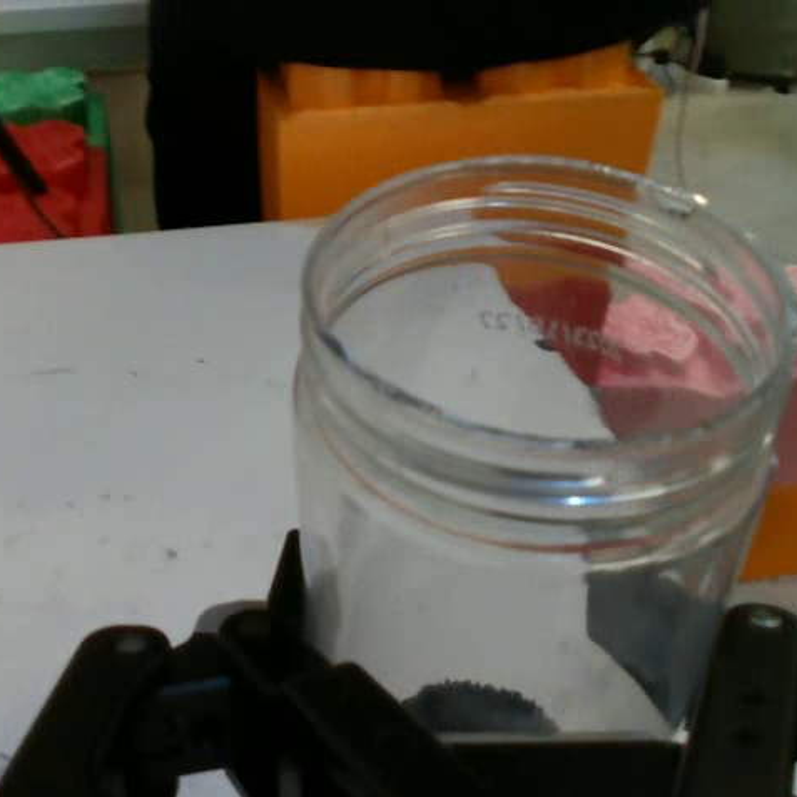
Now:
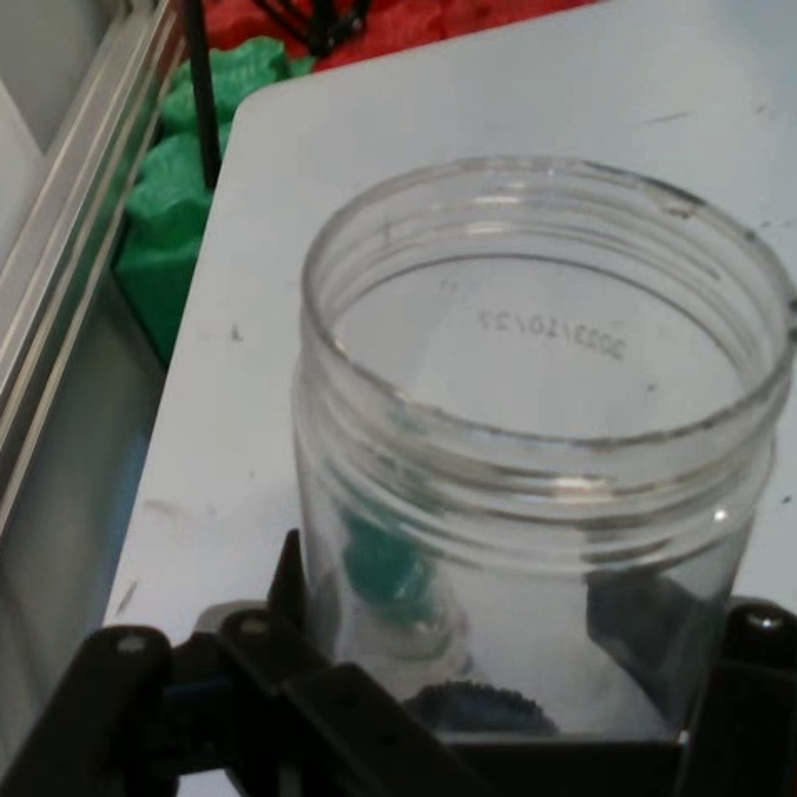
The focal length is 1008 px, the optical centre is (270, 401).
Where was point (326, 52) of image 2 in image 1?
out of view
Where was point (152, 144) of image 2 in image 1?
out of view
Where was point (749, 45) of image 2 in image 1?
[143, 312]
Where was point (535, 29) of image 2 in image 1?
out of view
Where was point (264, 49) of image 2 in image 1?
out of view
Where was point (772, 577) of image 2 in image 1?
out of view
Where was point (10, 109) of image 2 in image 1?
out of view
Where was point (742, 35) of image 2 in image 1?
[140, 301]
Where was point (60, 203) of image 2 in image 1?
out of view
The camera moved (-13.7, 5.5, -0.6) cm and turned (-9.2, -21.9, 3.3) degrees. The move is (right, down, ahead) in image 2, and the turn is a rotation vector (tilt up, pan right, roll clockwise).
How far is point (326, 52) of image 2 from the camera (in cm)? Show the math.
Same point in image 1: out of view, so can't triangulate
Depth by eye ≈ 91.2 cm
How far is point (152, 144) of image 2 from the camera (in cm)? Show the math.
Same point in image 1: out of view, so can't triangulate
Depth by eye ≈ 94.1 cm
